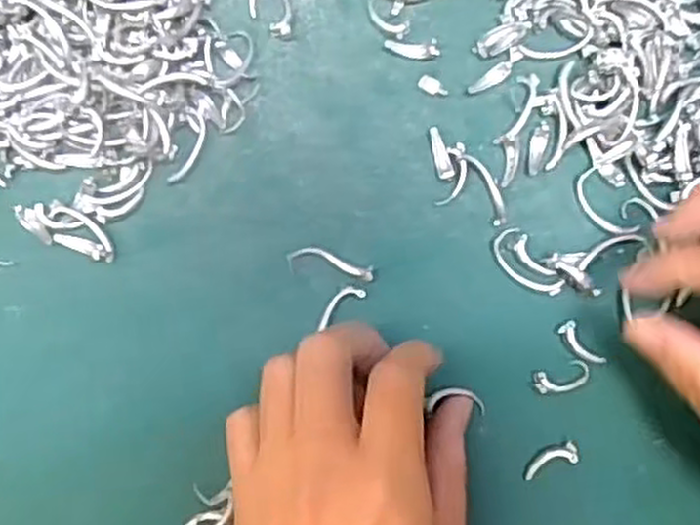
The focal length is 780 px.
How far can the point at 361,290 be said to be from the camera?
285 mm

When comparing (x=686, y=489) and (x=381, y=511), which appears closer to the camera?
(x=381, y=511)

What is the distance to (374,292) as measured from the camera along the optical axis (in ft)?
0.938

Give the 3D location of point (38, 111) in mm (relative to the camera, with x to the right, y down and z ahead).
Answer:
(-115, -56, 285)

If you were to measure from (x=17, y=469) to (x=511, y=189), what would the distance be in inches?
8.10

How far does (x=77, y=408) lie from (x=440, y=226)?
0.483 ft

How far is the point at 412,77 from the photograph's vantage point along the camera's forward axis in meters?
0.301

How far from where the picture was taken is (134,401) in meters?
0.279

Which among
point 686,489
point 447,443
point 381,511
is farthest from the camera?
point 686,489

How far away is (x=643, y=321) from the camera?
0.809 ft

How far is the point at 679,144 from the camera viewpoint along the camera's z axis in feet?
0.965

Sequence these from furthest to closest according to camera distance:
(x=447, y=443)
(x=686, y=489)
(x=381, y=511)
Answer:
(x=686, y=489), (x=447, y=443), (x=381, y=511)

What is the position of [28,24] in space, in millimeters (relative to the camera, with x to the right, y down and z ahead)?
(-118, -87, 283)

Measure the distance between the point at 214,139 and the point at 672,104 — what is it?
173mm

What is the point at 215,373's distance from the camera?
0.283 meters

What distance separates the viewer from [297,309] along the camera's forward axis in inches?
11.22

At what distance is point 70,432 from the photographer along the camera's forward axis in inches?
10.78

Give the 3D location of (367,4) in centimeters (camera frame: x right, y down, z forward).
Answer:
(0.7, -10.1, 30.4)

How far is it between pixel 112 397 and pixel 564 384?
163 millimetres

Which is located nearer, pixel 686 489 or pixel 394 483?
pixel 394 483

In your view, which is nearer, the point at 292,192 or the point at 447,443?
the point at 447,443

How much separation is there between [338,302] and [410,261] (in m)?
0.031

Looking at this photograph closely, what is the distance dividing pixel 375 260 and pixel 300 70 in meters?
0.080
